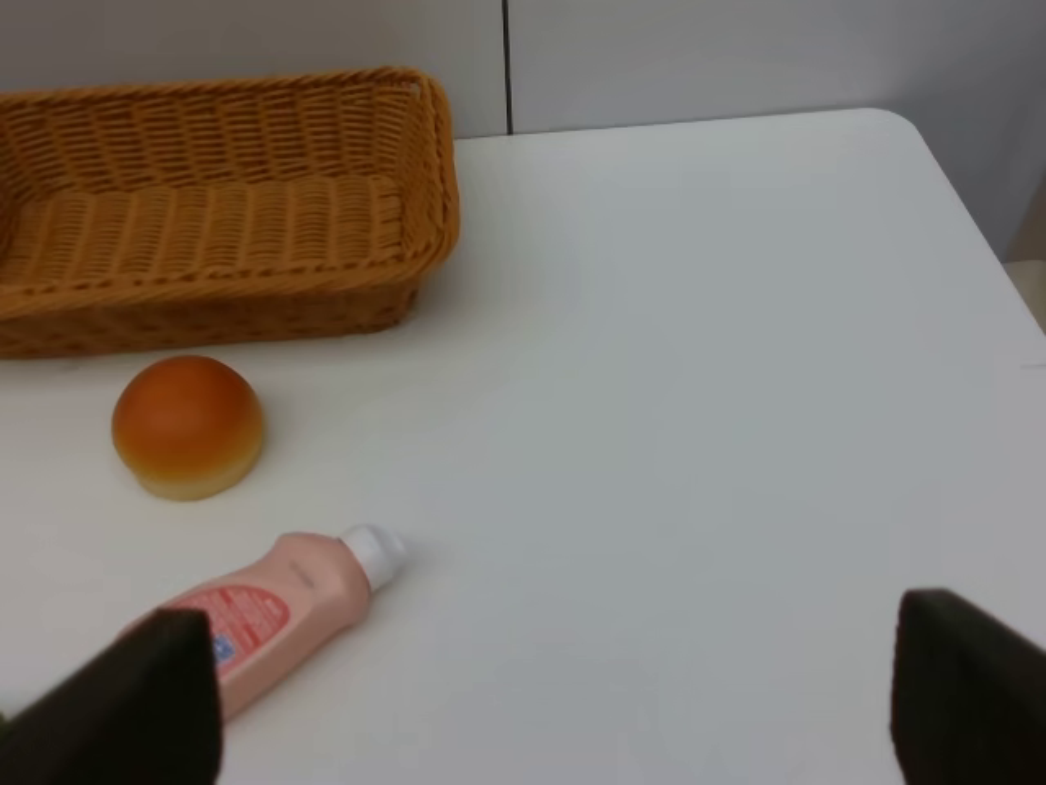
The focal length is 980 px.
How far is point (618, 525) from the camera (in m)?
0.451
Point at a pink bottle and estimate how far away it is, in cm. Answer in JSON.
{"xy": [270, 619], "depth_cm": 39.0}
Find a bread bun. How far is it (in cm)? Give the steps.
Position in the image: (188, 426)
Opposite edges: (142, 371), (235, 482)
Size in the image = √((235 - 142)² + (482 - 371)²) = 145 px
True size ≈ 6.8 cm
Depth = focal length · true size / size in the image = 980 · 6.8 / 145 = 46.0 cm
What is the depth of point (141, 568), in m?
0.448
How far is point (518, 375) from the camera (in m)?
0.519
